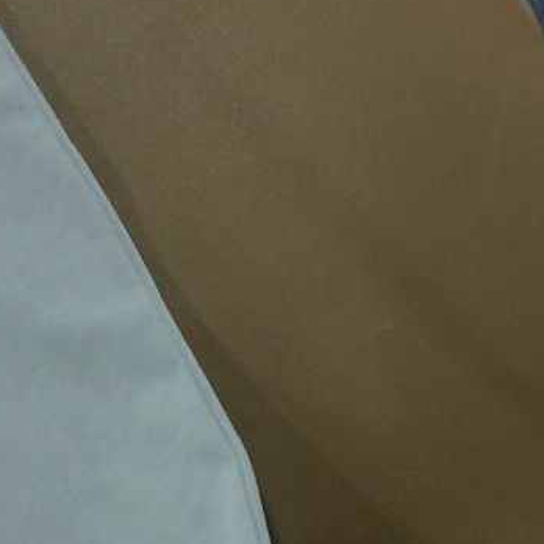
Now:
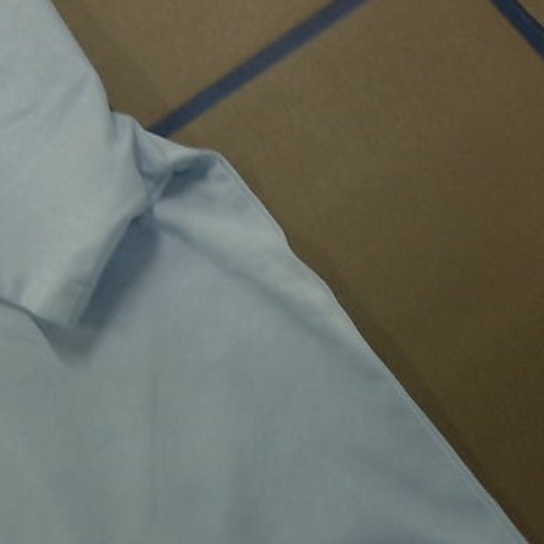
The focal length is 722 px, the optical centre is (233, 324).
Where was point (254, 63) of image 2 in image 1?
out of view
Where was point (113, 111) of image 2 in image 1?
out of view
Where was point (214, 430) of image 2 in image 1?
out of view
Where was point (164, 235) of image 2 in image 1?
out of view
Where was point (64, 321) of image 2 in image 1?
out of view
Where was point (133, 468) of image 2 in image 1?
out of view
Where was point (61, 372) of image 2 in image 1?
out of view
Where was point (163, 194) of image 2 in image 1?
out of view
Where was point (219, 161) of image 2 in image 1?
out of view
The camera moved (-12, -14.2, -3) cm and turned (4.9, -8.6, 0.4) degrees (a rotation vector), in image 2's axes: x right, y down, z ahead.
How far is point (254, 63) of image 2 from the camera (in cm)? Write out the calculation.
In image 1: out of view, so can't triangulate
Depth by eye ≈ 33.1 cm
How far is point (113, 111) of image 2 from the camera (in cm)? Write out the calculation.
In image 1: out of view, so can't triangulate
Depth by eye ≈ 34.1 cm
